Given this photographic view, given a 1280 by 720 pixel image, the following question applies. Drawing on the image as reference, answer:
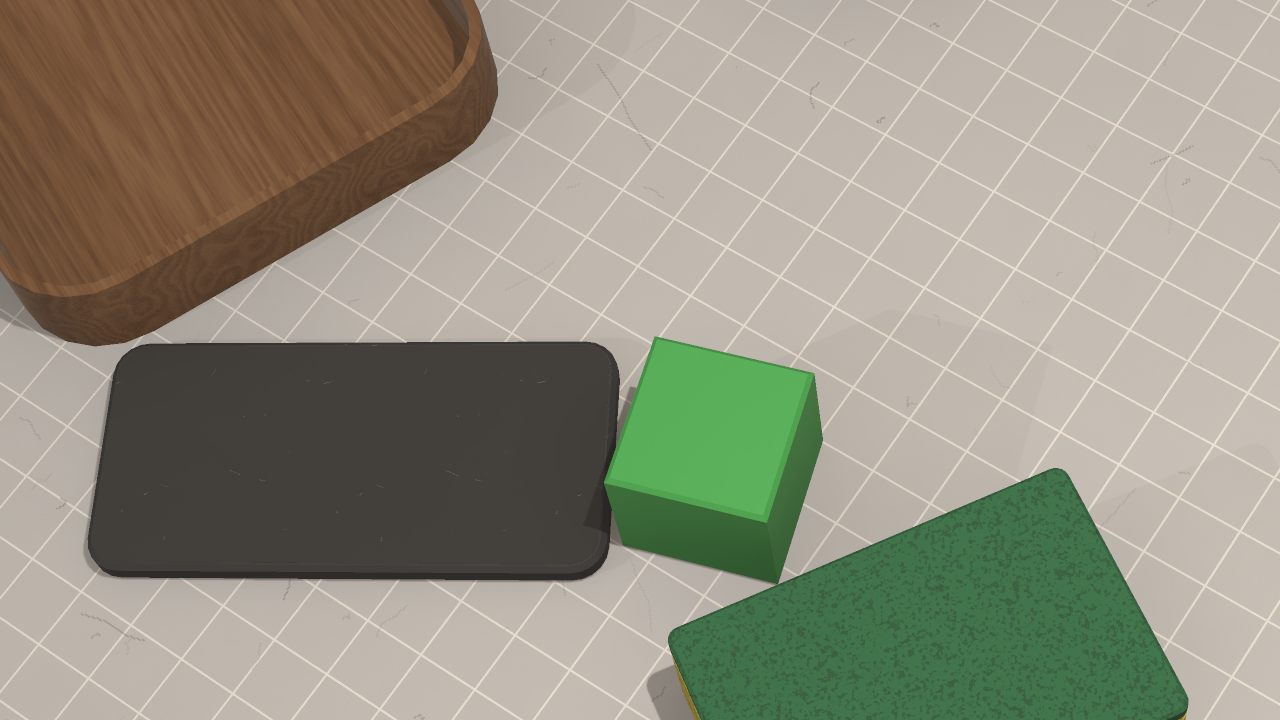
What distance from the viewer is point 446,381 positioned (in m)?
0.76

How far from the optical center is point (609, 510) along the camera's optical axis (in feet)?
2.43

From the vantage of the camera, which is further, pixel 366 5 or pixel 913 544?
pixel 366 5

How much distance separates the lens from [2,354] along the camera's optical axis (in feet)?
2.60

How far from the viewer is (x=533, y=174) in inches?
31.45

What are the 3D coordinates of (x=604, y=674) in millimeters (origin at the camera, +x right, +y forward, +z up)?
(-10, 725, -84)

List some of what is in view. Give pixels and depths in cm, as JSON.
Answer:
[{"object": "cube", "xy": [715, 459], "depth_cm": 70.1}]

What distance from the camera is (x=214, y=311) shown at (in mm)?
790

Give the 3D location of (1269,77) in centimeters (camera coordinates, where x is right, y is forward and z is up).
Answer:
(18.2, 78.5, 8.2)

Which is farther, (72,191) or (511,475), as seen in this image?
(72,191)

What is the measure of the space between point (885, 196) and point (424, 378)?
143mm

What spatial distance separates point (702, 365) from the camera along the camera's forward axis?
2.343ft

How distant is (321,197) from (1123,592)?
0.26 meters

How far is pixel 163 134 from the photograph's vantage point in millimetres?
817

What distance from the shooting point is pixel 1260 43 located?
31.12 inches

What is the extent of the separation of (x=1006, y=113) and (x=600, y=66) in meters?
0.12

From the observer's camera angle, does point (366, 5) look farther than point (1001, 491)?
Yes

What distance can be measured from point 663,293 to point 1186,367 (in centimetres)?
14.8
